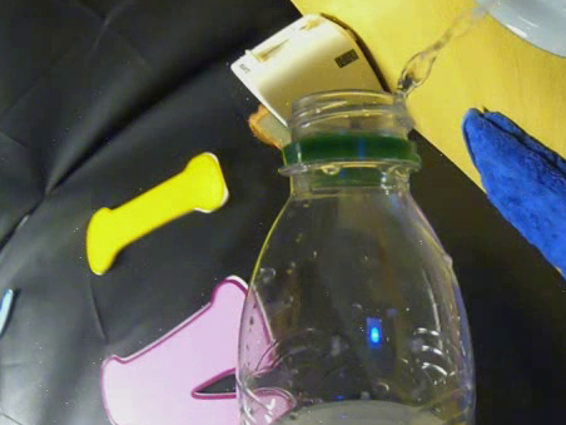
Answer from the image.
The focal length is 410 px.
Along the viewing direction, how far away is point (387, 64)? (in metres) 0.486 m
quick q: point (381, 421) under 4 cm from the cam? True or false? False
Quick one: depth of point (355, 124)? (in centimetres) 9.1 cm
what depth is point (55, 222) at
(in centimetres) 85.6 cm
